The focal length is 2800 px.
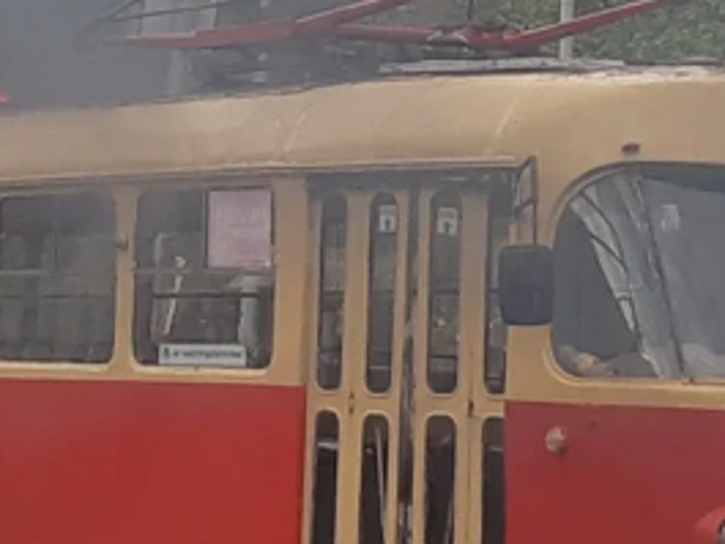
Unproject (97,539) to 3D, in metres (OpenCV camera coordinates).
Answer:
(-1.15, 1.16, 12.14)

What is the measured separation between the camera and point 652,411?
10.3 metres

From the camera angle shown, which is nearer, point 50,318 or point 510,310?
point 510,310

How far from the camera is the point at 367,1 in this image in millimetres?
12632

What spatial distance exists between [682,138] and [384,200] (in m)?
1.22

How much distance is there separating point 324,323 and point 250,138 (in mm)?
950

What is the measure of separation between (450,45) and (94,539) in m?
2.74

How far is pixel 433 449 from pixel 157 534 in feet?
5.34

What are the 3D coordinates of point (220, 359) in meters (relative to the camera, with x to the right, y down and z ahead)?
(-0.59, 0.36, 11.57)

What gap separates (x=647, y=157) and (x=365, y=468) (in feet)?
5.34

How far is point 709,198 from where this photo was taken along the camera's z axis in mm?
10675

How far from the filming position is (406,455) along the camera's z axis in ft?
35.3

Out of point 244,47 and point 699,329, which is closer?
point 699,329

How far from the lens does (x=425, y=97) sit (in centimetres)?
1100

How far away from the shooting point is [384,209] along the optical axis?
11.0 m

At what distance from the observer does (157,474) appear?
11.8 metres

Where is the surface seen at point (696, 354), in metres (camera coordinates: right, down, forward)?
(1.23, 0.30, 10.44)

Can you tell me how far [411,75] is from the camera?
1164 cm

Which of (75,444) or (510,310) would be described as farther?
(75,444)

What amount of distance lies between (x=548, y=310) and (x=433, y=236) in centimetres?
85

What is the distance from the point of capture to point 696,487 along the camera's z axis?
10305 mm
